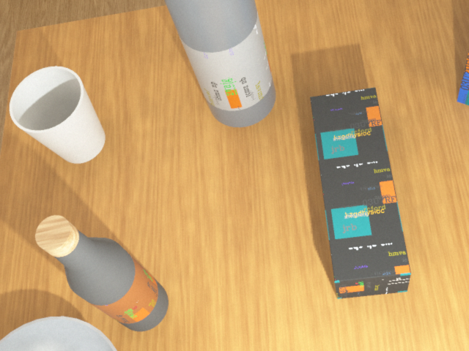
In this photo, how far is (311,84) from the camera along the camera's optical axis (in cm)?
79.6

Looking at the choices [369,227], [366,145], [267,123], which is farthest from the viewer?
[267,123]

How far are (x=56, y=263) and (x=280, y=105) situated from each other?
33.5 cm

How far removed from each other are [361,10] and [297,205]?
0.956 ft

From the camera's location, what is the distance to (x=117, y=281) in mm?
573

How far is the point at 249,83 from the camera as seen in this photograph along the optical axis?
0.714 meters

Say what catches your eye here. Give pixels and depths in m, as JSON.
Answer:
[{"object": "box", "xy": [359, 195], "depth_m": 0.647}]

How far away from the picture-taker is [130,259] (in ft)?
1.955

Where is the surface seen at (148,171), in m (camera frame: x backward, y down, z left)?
(-0.785, -0.005, 0.108)

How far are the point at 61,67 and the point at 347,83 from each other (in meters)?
0.351

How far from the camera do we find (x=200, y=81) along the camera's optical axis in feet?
2.382

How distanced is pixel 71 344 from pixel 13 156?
0.927 ft

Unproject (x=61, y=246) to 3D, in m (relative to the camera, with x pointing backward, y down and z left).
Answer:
(-0.500, 0.057, 0.138)

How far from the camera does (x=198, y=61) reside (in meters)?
0.675

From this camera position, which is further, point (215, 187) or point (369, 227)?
point (215, 187)

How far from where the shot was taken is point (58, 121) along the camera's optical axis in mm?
815

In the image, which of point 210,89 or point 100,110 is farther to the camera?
point 100,110

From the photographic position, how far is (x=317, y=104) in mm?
704
